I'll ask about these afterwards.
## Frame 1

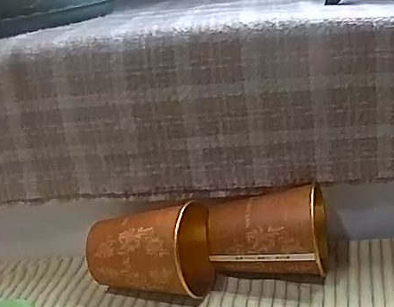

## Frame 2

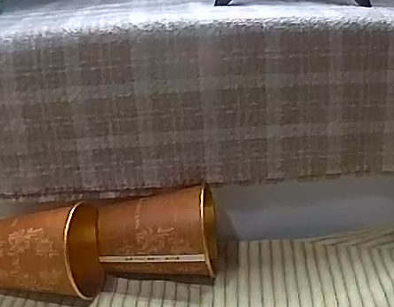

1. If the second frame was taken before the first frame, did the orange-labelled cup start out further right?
No.
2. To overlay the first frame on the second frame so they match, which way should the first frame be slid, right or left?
Left.
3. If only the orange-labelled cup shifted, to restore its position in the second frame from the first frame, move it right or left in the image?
Left.
